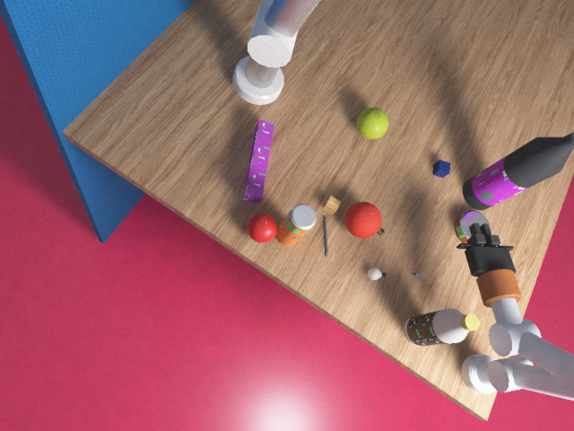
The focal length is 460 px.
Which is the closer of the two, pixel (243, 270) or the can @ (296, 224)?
the can @ (296, 224)
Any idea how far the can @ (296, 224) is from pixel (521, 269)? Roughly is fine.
64 centimeters
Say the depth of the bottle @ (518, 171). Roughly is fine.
100 centimeters
